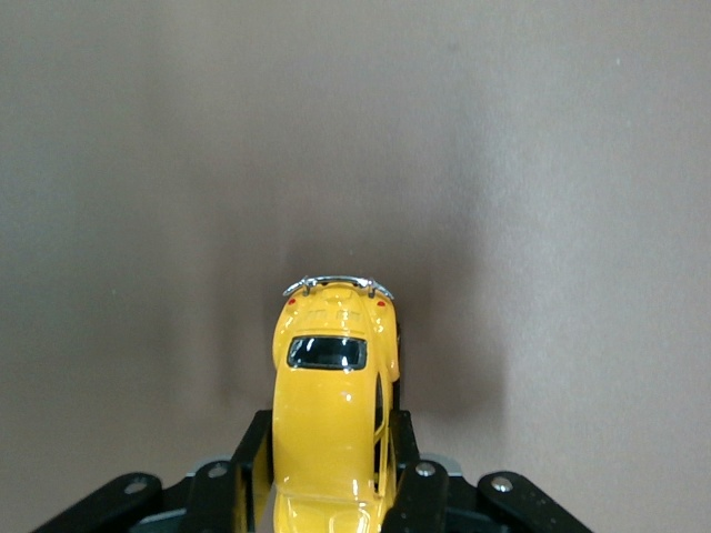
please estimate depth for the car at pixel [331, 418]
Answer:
12.7 cm
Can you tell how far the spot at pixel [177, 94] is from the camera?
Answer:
16.8 cm
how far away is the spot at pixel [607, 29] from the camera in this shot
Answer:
14.5 cm
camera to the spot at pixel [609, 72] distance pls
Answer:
14.5 cm
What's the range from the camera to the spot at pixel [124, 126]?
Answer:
17.2 cm
